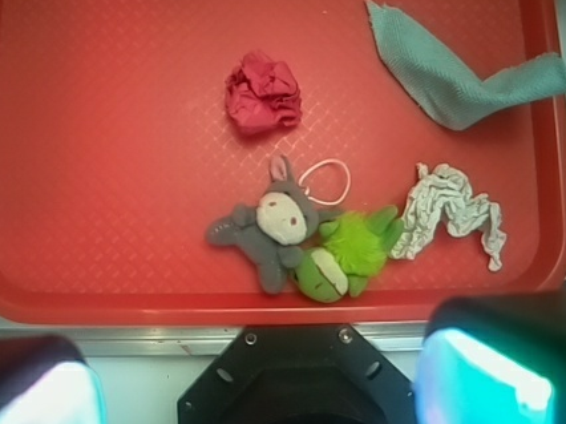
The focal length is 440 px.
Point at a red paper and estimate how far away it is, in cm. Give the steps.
Position in the image: (265, 93)
Opposite edges: (251, 52), (269, 131)
Apparent size = √((269 - 251)² + (131 - 52)²) = 81 px
Actual size ≈ 4.8 cm
Distance = focal length · actual size / apparent size = 440 · 4.8 / 81 = 26.1 cm
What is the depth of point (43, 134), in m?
0.292
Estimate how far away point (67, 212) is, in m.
0.289
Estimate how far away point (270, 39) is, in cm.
30.1
